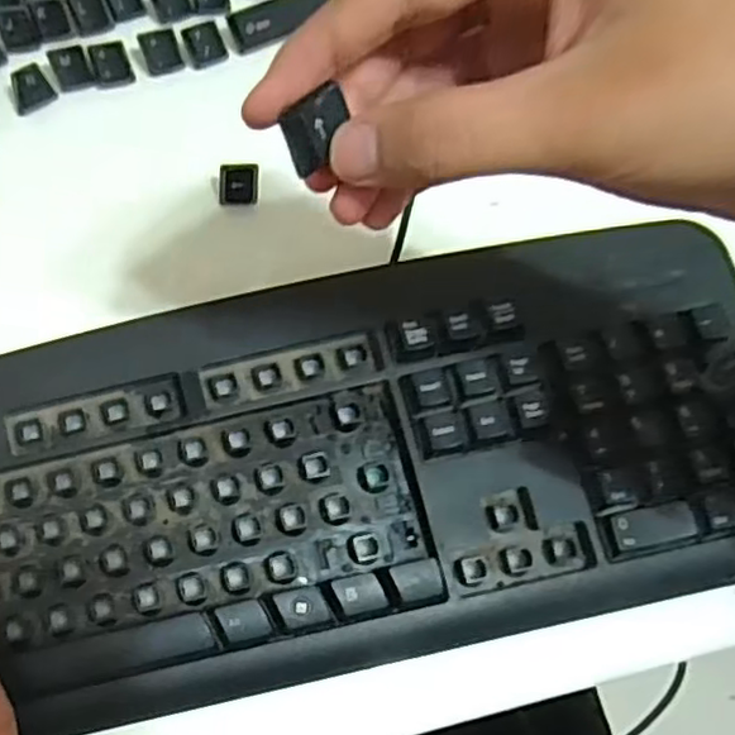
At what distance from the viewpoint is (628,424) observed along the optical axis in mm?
354

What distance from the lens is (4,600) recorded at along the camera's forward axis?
0.283 m

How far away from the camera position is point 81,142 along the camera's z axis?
1.257ft

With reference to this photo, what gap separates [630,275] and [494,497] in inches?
4.47

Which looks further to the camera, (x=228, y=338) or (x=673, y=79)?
(x=228, y=338)

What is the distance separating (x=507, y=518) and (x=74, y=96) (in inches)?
11.09

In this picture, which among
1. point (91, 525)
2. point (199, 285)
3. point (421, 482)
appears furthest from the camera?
point (199, 285)

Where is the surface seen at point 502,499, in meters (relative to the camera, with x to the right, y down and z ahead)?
(0.053, 0.059, 0.343)

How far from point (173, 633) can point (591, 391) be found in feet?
0.644

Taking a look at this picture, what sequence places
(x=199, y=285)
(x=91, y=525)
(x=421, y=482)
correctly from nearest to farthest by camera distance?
(x=91, y=525) → (x=421, y=482) → (x=199, y=285)

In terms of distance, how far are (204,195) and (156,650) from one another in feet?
0.697

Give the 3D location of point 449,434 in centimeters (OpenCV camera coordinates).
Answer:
(3.0, 3.1, 33.5)

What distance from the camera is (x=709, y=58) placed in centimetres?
20.3

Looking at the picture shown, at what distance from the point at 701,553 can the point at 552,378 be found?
0.306 feet

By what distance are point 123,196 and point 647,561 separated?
0.280 metres

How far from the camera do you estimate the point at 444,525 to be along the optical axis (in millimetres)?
330

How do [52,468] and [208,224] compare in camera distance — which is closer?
[52,468]

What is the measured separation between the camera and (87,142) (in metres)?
0.384

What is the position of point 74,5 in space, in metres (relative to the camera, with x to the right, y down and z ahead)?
(-0.143, -0.167, 0.393)

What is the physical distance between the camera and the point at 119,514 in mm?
307

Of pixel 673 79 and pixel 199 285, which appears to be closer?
pixel 673 79

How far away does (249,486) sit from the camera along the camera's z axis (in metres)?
0.322

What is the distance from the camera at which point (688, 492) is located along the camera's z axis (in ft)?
1.143
